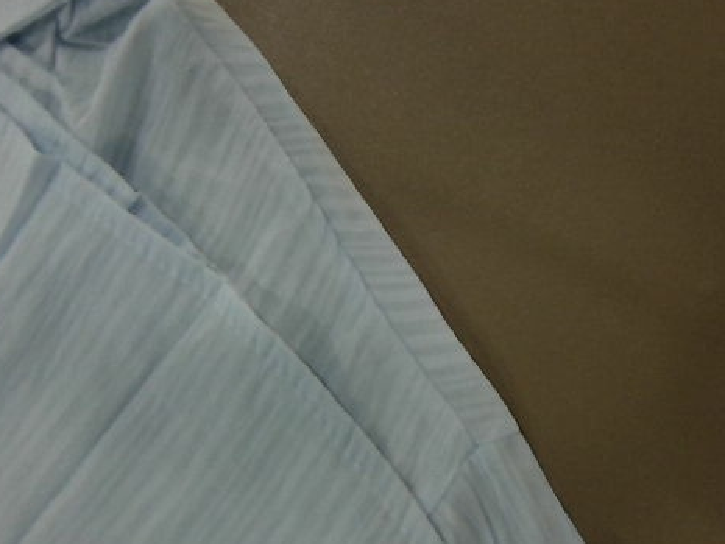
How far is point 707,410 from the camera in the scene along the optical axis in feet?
0.538

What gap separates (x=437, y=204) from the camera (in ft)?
0.596

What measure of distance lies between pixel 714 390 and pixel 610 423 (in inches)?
0.99

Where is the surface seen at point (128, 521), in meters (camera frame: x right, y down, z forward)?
(-0.060, 0.064, 0.189)

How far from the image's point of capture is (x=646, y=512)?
0.165 metres

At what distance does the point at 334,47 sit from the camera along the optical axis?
191mm

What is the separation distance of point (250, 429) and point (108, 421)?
3.9 centimetres

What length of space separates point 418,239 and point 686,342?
69 millimetres

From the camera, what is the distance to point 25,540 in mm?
194

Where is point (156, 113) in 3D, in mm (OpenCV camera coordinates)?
(-55, -42, 196)

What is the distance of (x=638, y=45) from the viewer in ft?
0.571

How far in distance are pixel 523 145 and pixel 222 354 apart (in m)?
0.092

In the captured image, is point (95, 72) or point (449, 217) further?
point (95, 72)

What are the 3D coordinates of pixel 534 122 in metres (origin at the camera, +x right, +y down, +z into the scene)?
(0.043, -0.037, 0.178)

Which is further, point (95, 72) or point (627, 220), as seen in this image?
point (95, 72)

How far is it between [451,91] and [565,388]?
80mm

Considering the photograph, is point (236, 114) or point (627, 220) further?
point (236, 114)

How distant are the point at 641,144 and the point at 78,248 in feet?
0.483

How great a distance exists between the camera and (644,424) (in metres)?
0.167

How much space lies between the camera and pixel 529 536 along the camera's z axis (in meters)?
0.167

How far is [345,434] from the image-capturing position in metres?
0.178
